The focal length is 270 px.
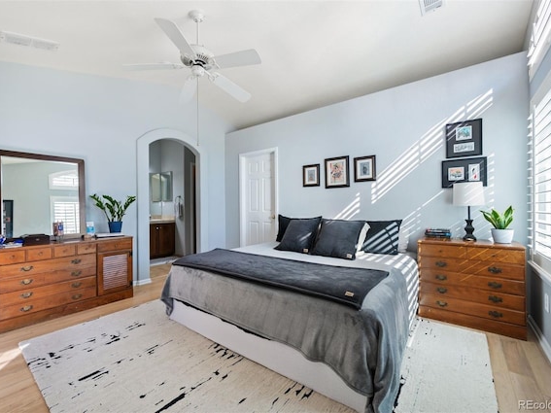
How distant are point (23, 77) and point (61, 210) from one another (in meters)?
1.64

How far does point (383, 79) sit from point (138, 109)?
142 inches

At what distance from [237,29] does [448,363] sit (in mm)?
3665

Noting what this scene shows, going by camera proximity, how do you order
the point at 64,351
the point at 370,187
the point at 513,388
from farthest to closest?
the point at 370,187 > the point at 64,351 > the point at 513,388

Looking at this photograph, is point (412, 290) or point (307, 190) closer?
point (412, 290)

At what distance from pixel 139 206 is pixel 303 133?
9.32 feet

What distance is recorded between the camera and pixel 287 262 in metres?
2.54

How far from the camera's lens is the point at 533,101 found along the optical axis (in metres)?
2.52

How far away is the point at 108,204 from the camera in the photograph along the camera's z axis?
3.73 metres

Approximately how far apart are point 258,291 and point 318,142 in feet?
9.16

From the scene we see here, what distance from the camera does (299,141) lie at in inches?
172

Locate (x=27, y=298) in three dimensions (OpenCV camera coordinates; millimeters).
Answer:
(-2529, 941, 2692)

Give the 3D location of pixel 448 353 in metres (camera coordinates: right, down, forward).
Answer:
(1.36, 1.16, 2.15)

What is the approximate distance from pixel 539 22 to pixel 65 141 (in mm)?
5054

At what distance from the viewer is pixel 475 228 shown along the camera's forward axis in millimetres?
2943

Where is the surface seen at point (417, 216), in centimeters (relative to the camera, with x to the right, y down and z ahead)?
(171, 12, 329)

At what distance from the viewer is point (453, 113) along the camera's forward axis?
307cm

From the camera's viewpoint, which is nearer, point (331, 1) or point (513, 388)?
point (513, 388)

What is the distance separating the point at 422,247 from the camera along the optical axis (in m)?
2.78

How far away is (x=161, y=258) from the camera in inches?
232

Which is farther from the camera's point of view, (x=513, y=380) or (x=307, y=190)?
(x=307, y=190)

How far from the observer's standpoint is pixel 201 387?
1787 mm

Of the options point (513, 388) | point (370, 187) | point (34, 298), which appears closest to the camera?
point (513, 388)
